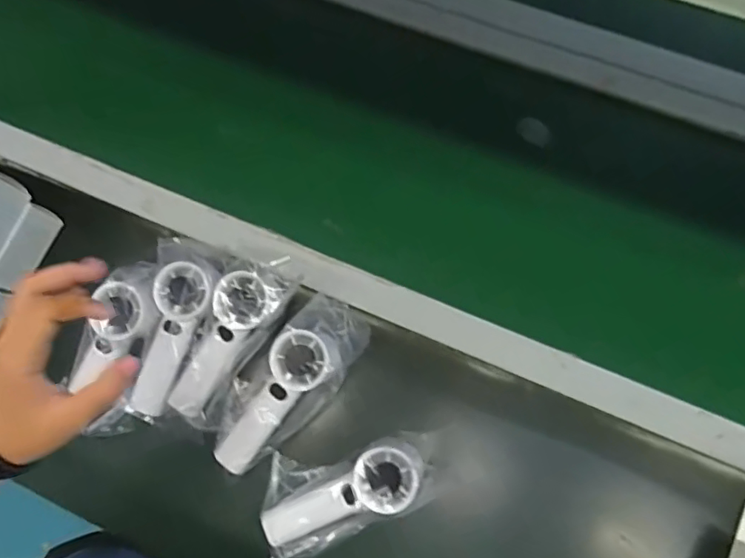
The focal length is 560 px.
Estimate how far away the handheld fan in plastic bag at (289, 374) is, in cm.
54.8
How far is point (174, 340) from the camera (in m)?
0.542
